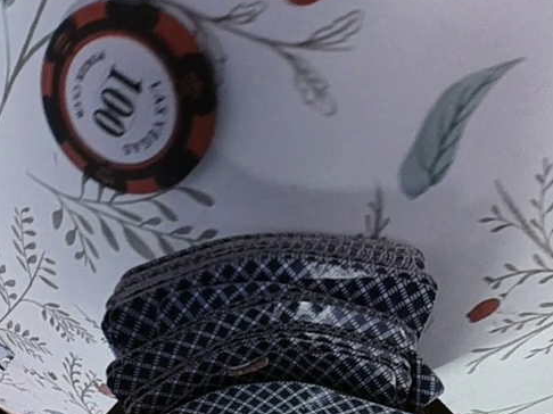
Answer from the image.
Checking: how far is the spot at pixel column 187, row 316 from my camera right now? Use a full sentence. -> The estimated depth of the spot at pixel column 187, row 316 from the camera is 2.6 inches.
i need the depth for the spot at pixel column 435, row 151
Use a full sentence. -> The range from the camera to the spot at pixel column 435, row 151 is 2.5 inches.
Nearer to camera: the spot at pixel column 30, row 350, or the spot at pixel column 471, row 283? Use a full sentence. -> Of the spot at pixel column 471, row 283 and the spot at pixel column 30, row 350, the one nearer the lens is the spot at pixel column 471, row 283.
Is the gap between the camera and the spot at pixel column 550, row 395 smaller than 2 inches? -> nope
What's the range from the camera to the spot at pixel column 208, row 143? Use a full sentence. -> The estimated depth of the spot at pixel column 208, row 143 from the camera is 2.8 inches.
